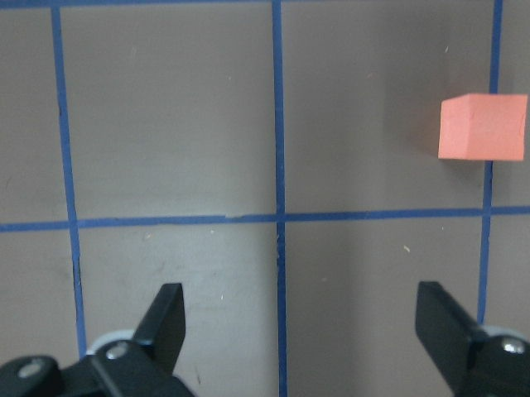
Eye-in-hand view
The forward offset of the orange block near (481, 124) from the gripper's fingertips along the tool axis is 245 millimetres.
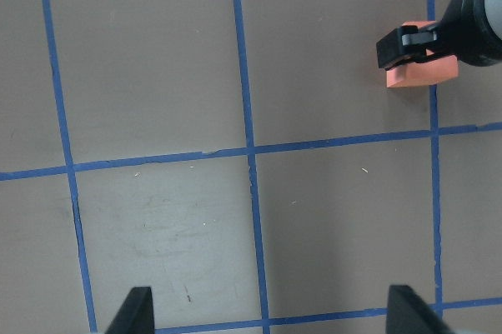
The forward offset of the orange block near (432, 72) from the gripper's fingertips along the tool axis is 315 millimetres.
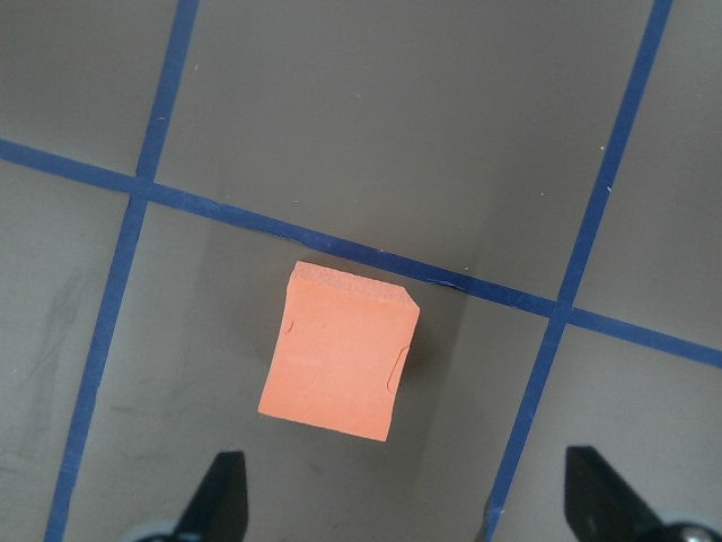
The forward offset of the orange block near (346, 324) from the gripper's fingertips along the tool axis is 66 millimetres.
